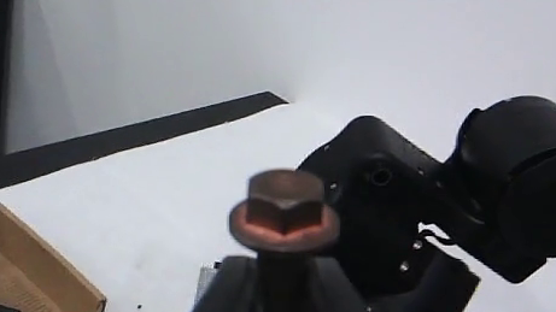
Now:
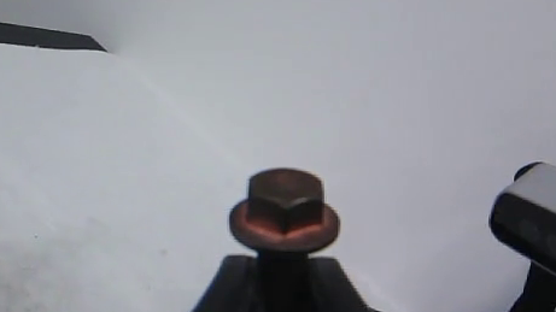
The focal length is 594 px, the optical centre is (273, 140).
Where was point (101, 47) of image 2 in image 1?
[281, 100]
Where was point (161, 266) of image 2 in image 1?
out of view
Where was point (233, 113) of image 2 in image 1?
[415, 135]
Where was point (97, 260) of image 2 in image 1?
out of view
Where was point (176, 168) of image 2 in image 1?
hidden
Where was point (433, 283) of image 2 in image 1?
out of view
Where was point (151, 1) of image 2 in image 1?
[313, 47]
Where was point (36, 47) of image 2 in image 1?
[226, 122]
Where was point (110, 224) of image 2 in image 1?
hidden
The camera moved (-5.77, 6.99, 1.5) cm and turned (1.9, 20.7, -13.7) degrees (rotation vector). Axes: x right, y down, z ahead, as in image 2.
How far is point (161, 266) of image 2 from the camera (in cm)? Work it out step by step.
Same point in image 1: out of view, so can't triangulate
Estimated depth ≈ 54.1 cm
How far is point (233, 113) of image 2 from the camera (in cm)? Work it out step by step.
Same point in image 1: (415, 135)
Lens distortion: small
Without the rotation = (415, 135) rotated by (-1.9, -20.7, 13.7) degrees = (194, 162)
Parallax in y = 162 - 113 = 49 px
Pixels from centre = 162 - 140 = 22 px
Depth = (focal length * move down - pixels from centre * move ahead) / parallax = (594 * 6.99 - 22 * 1.5) / 49 = (4152.06 - 33) / 49 = 4119.06 / 49 = 84.1 cm
